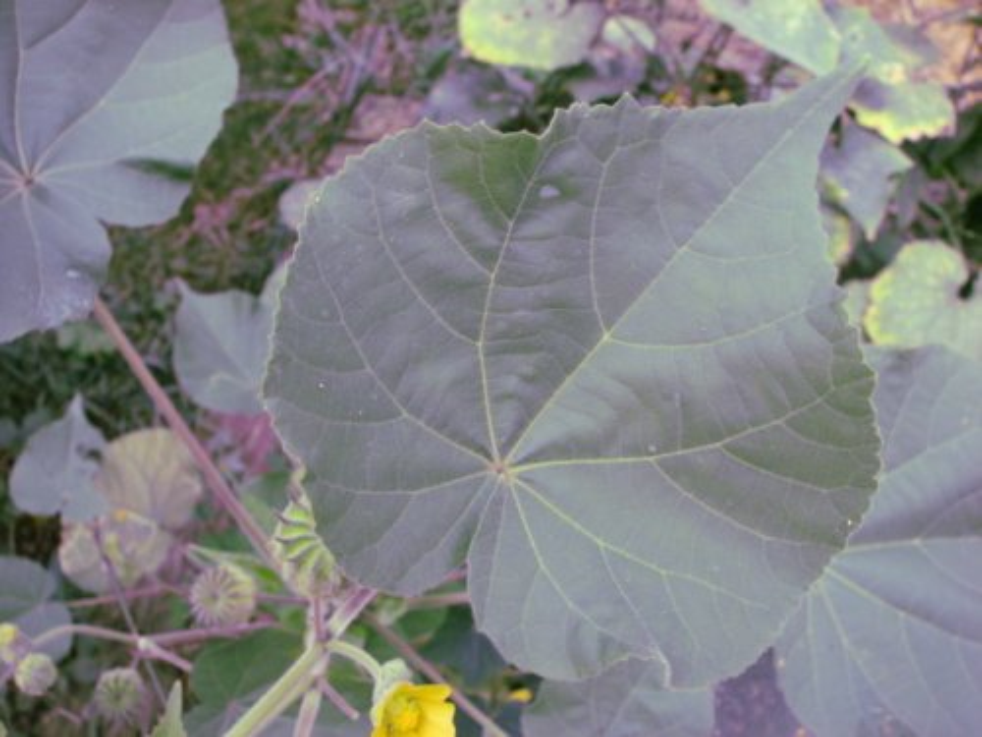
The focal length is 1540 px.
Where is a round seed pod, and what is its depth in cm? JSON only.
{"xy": [222, 596], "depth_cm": 40.0}
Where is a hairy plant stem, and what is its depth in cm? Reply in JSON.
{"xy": [183, 433], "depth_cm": 40.8}
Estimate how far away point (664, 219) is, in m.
0.316
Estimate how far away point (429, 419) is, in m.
0.331
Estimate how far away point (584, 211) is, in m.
0.316
